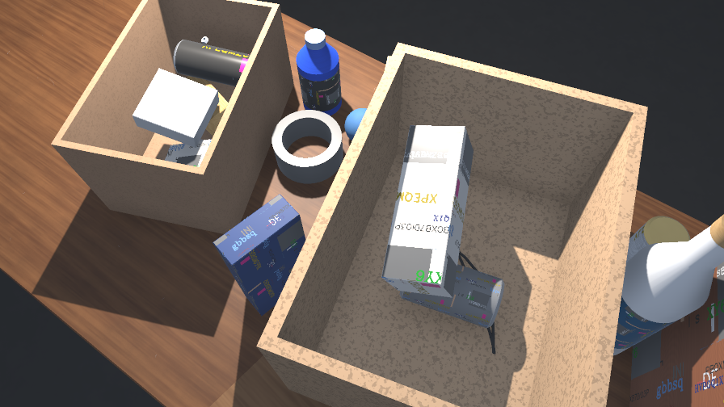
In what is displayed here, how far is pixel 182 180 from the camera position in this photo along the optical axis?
65.0 cm

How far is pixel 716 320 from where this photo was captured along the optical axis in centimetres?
51.3

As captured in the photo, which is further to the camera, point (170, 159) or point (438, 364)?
point (170, 159)

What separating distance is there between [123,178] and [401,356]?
42.9 cm

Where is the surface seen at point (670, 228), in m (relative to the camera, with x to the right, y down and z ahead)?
(0.365, 0.029, 0.623)

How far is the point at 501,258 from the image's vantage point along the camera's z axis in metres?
0.745

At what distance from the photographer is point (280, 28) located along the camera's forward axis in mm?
791

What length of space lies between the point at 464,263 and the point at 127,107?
0.540 metres

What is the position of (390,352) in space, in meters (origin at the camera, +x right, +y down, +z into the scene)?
(0.037, 0.193, 0.683)

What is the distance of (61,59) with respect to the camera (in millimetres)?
947

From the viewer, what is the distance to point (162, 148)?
0.846 metres

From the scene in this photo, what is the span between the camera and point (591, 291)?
0.541 m

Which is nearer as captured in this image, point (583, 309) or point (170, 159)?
point (583, 309)

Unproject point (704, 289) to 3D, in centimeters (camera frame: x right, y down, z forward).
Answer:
(32.7, 8.2, 50.3)

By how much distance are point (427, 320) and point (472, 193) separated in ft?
0.697

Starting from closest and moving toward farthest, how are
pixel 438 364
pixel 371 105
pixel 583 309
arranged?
pixel 583 309 < pixel 371 105 < pixel 438 364

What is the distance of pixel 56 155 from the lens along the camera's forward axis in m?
0.845

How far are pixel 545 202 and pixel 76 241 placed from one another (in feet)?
2.285

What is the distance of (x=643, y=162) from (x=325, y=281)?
5.368 feet

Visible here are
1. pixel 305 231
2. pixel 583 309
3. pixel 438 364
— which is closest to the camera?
pixel 583 309

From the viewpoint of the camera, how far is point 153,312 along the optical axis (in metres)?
0.717

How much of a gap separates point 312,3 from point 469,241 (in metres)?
1.801

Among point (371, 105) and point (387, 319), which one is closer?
point (371, 105)
